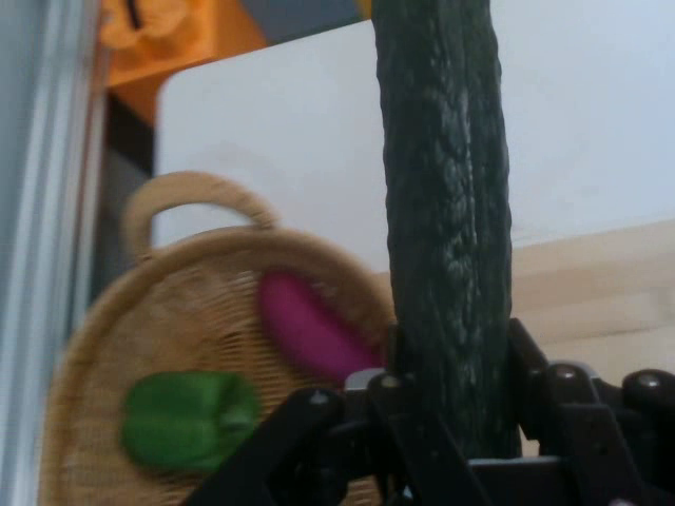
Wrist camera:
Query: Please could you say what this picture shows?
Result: The picture shows a black gripper holding a dark green cucumber near a wicker basket with a green pepper and a purple item inside.
Query: What distance is the point at (39, 322) from the camera at?
Result: 52.8 centimetres
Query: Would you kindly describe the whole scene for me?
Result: A black gripper holds a long, dark green cucumber upright in front of the camera. Behind it, a round wicker basket holds a green pepper and a purple, elongated item. A white surface, pale wood and something orange can be seen in the background.
Query: Next, the distance between the cucumber at pixel (445, 210) and the point at (39, 322).
Result: 46.7 centimetres
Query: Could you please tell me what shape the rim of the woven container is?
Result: The rim is round.
